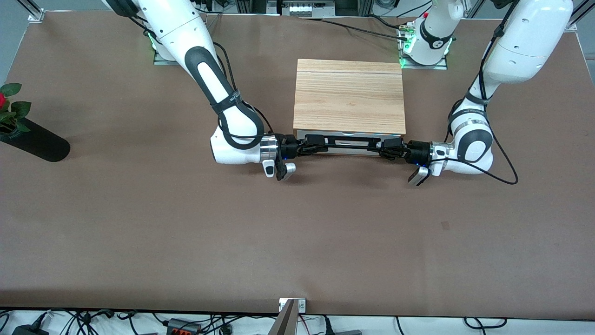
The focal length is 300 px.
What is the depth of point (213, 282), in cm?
99.1
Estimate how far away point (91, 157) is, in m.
1.134
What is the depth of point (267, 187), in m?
1.094
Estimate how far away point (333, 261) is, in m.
1.013
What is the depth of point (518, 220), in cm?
105.4
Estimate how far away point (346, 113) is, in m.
0.949
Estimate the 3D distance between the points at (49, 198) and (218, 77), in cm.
87.2
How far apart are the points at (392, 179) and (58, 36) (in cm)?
152.1
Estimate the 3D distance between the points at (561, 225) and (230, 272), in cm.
113.7
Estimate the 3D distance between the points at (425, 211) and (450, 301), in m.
0.290
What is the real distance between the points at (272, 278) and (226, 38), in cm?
100.2
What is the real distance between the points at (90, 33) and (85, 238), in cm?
88.3
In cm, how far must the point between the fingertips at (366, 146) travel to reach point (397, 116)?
13.2
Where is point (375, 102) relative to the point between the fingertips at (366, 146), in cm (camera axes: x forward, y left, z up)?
-0.9, -2.8, 13.8
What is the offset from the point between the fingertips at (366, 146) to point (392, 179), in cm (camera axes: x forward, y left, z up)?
13.2, -12.3, -11.2
